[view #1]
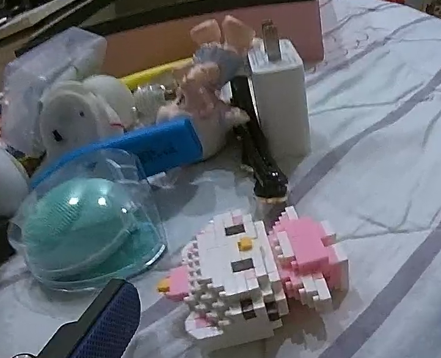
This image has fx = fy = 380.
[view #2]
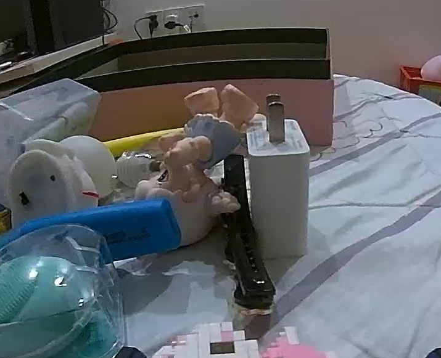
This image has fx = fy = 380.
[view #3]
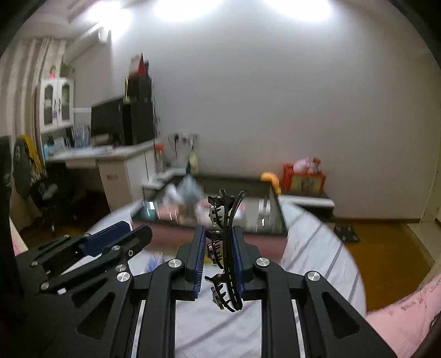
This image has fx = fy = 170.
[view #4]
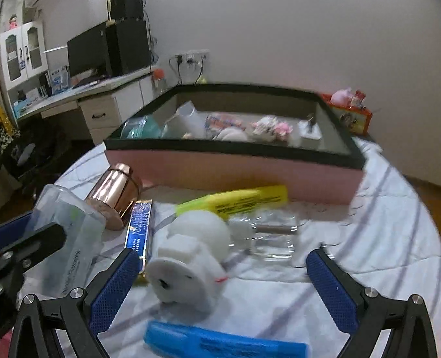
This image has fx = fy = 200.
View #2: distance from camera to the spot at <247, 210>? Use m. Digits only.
0.156
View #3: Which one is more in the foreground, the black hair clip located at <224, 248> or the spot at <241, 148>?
black hair clip located at <224, 248>
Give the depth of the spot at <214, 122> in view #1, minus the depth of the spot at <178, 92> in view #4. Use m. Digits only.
-0.183
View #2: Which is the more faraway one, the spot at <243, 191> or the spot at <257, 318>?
spot at <243, 191>
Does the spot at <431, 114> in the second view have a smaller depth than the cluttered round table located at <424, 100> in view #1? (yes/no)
No
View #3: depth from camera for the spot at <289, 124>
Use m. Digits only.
1.200
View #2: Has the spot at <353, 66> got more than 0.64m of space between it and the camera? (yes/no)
Yes
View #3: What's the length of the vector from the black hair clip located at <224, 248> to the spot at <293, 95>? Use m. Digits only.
1.395
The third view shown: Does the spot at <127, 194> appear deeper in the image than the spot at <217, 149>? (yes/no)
No
